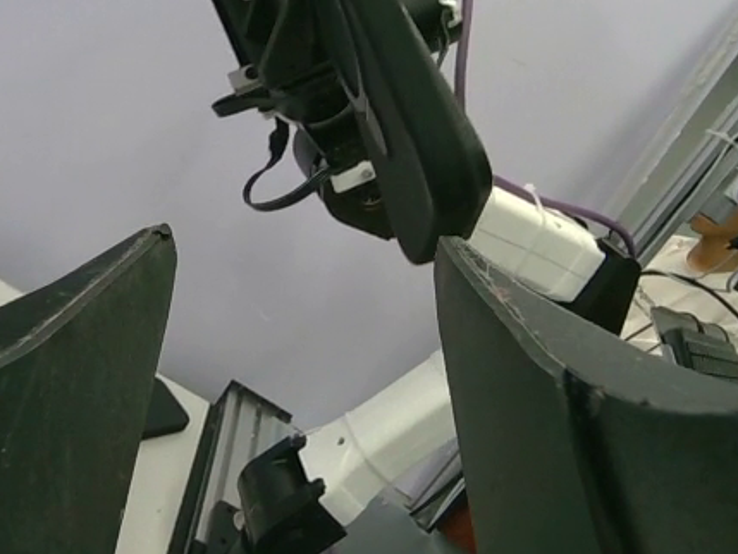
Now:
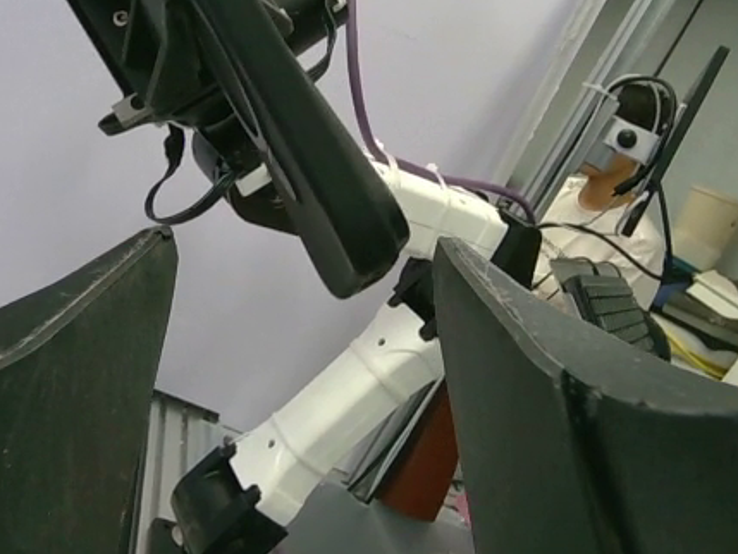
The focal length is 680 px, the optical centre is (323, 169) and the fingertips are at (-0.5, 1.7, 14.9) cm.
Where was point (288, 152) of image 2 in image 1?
[387, 94]
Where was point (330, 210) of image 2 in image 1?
[419, 145]
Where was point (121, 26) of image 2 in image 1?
[246, 0]
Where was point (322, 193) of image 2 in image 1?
[414, 128]
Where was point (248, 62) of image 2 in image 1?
[359, 5]
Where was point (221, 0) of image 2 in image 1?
out of view
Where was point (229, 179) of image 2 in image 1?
[325, 174]
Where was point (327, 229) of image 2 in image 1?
[414, 171]
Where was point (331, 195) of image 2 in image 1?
[422, 129]
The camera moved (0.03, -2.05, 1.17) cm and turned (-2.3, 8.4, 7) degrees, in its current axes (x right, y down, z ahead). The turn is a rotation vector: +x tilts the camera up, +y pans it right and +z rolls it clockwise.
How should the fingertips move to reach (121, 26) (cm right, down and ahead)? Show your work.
Match in image 1: (246, 0)
Lens distortion: small
Corrected for the turn = (246, 0) rotated by (2.3, -8.4, -7) degrees = (118, -18)
Disparity in y = -18 - 26 = -44 px
Pixels from centre = -18 - 169 = -187 px
Depth = (focal length * move down - pixels from centre * move ahead) / disparity = (680 * (-2.05) - (-187) * 1.17) / (-44) = (-1394 - (-218.79)) / (-44) = -1175.21 / (-44) = 26.7 cm
Right of the camera = (x - centre x) * depth / focal length = (121 - 323) * 26.7 / 680 = -7.9 cm
Down from the camera = (y - centre y) * depth / focal length = (26 - 169) * 26.7 / 680 = -5.6 cm
From the fingertips = (right, down, depth) - fingertips = (-7.9, -5.6, 26.7) - (-0.5, 1.7, 14.9) = (-7.4, -7.3, 11.8) cm
Between the fingers? no
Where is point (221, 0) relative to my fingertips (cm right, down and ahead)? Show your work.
Match in image 1: out of view, so can't triangulate
Depth by eye ~ 16.5 cm
Right of the camera = (x - centre x) * depth / focal length = (221 - 323) * 16.5 / 680 = -2.5 cm
Down from the camera = (y - centre y) * depth / focal length = (0 - 169) * 16.5 / 680 = -4.1 cm
From the fingertips = (right, down, depth) - fingertips = (-2.5, -4.1, 16.5) - (-0.5, 1.7, 14.9) = (-2.0, -5.8, 1.6) cm
Between the fingers? no
